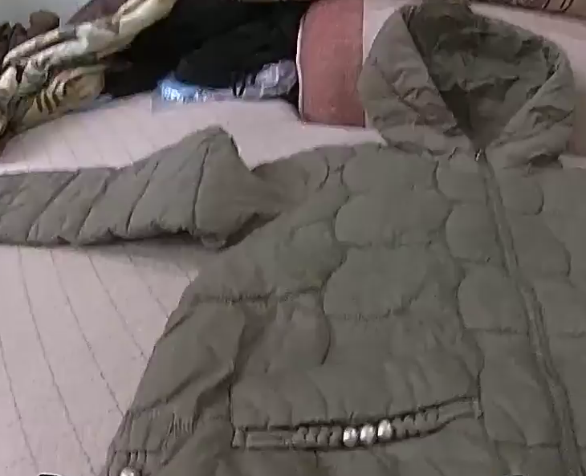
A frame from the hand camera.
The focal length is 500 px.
[INFO] camera-to-point [284, 298] distance: 36 centimetres
[INFO] point [111, 363]/point [1, 236] closer to camera: Point [111, 363]
[INFO] est. distance point [44, 143] to point [82, 469]: 64 centimetres
[INFO] dist point [111, 363] to point [284, 298]: 14 centimetres
[INFO] estimated 3D distance, point [1, 236] to point [525, 469]: 56 centimetres
[INFO] point [44, 143] distance from viewpoint: 75 centimetres
[INFO] closest between point [82, 469] and point [525, 469]: Point [525, 469]
[INFO] camera depth of point [26, 199]: 56 centimetres
